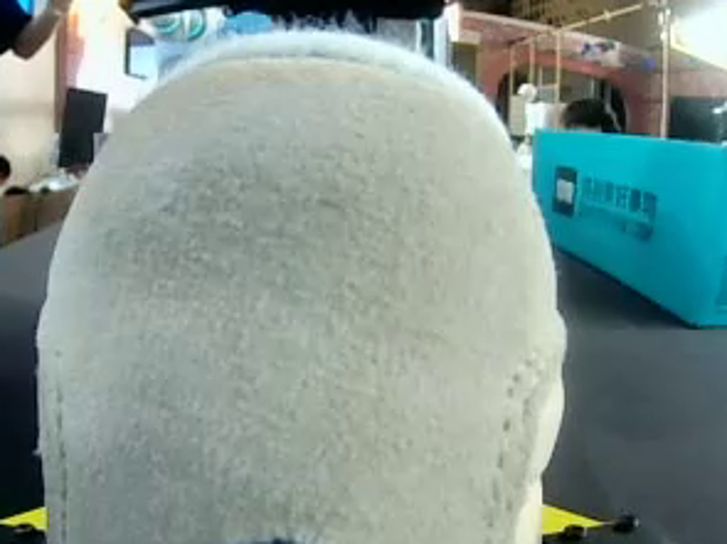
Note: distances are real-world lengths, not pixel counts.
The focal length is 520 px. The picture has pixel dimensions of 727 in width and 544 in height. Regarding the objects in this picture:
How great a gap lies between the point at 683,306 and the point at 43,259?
575 millimetres

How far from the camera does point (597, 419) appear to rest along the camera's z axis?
0.728 ft

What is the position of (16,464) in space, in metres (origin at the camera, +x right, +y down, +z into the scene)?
(-0.130, 0.072, 0.154)

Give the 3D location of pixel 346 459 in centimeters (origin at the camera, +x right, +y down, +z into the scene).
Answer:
(-0.1, 1.9, 5.0)

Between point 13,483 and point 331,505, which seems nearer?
point 331,505

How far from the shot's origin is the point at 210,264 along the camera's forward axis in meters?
0.053

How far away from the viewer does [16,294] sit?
334mm

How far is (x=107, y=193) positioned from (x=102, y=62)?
5.110 metres

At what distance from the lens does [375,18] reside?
0.171 metres

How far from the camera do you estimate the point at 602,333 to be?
0.331 m

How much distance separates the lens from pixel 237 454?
49mm

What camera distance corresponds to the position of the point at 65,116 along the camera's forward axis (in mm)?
1652

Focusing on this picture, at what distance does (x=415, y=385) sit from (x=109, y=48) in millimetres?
5248

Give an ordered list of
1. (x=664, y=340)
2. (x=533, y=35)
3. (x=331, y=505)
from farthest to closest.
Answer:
(x=533, y=35), (x=664, y=340), (x=331, y=505)

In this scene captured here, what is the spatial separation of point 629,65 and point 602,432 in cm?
663.6

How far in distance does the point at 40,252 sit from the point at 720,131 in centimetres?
664.2

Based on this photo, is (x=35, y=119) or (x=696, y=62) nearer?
(x=35, y=119)

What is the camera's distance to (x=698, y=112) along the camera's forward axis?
495.5 cm

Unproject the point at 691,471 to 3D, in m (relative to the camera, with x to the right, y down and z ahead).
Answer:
(0.144, 0.081, 0.179)

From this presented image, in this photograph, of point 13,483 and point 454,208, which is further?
point 13,483

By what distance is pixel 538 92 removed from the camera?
220.25 inches

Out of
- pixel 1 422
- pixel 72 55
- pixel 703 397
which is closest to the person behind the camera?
pixel 1 422
